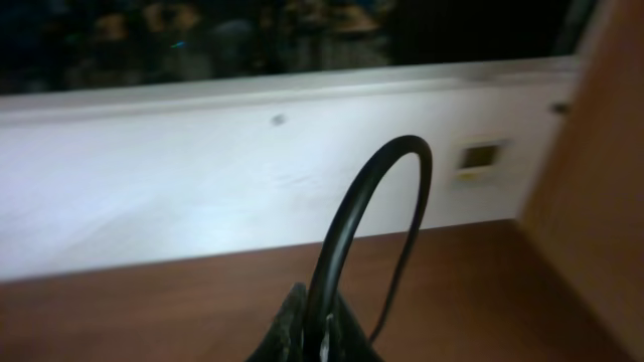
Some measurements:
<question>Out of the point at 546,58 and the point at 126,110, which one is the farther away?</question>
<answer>point at 546,58</answer>
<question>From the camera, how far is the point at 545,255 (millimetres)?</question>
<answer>734</answer>
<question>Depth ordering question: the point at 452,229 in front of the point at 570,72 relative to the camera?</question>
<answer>Nope.</answer>
